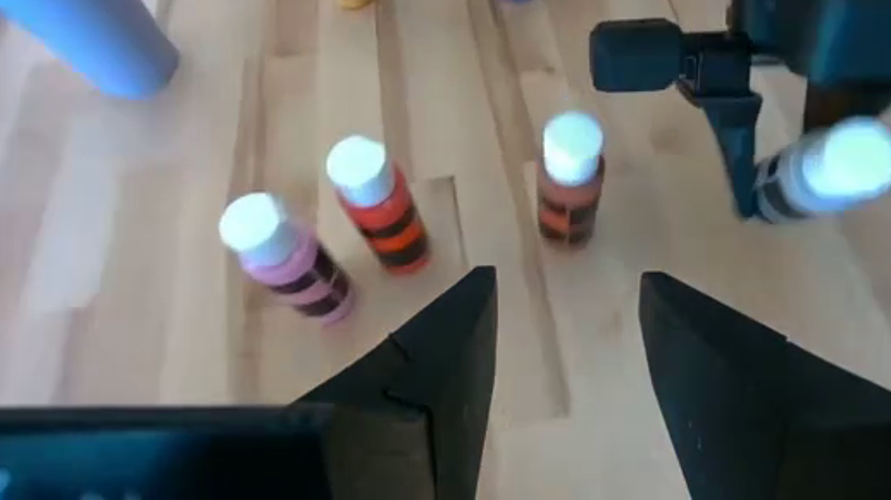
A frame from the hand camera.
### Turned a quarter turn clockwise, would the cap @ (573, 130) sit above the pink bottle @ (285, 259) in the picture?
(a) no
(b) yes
a

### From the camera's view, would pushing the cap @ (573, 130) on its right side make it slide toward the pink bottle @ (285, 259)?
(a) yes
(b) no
a

